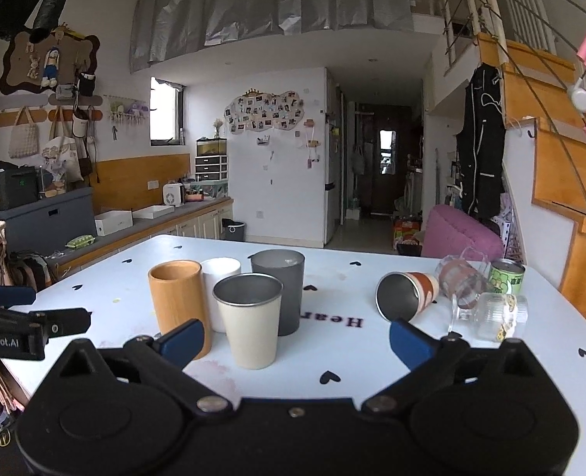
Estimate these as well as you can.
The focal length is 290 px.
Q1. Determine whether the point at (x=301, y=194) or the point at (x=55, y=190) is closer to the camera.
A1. point at (x=55, y=190)

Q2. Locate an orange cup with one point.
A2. (x=177, y=298)

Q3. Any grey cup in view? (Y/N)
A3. Y

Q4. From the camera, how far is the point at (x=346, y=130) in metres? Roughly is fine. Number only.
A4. 3.8

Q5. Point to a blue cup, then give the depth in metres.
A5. blue cup not visible

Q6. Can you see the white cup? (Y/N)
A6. Y

